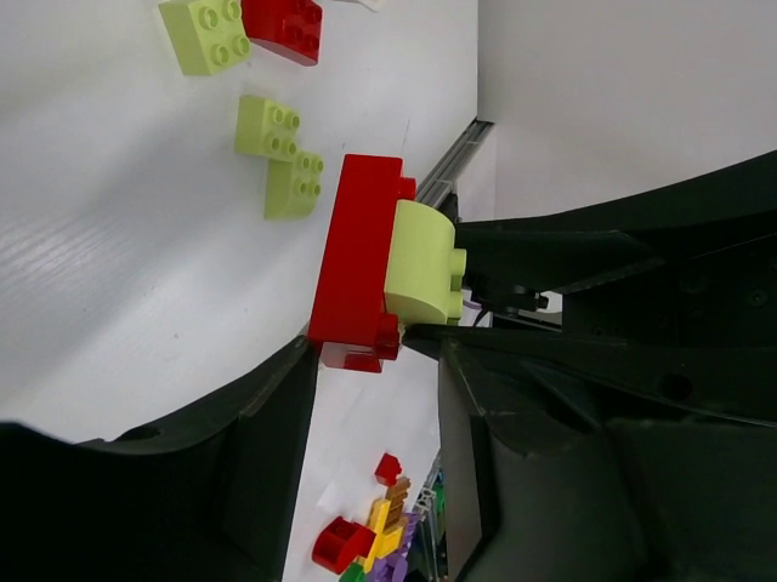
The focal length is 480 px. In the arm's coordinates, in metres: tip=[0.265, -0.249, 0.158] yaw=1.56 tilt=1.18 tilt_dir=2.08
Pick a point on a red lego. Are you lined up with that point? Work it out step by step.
Red lego: at (352, 330)
Spot straight below the gripper: (75, 273)
Gap right in the image ≈ -0.013 m (measured parallel to the ground, though from here the point appears right of the landing spot)
Gap up in the image ≈ 0.014 m (measured parallel to the ground, though from here the point appears below the landing spot)
Image right, in the arm's axes = (cos(yaw), sin(yaw)) = (cos(1.56), sin(1.56)) = (0.011, 1.000)
Image up, in the arm's axes = (-sin(yaw), cos(yaw)) = (-1.000, 0.011)
Move = gap right × image right + gap up × image up = -0.013 × (0.011, 1.000) + 0.014 × (-1.000, 0.011) = (-0.014, -0.013) m
New position = tip + move = (0.265, -0.249) + (-0.014, -0.013) = (0.251, -0.262) m
Distance to move = √((-0.014)² + (-0.013)²) = 0.019 m
Lined up (within 0.02 m)? 0.019 < 0.02, so yes
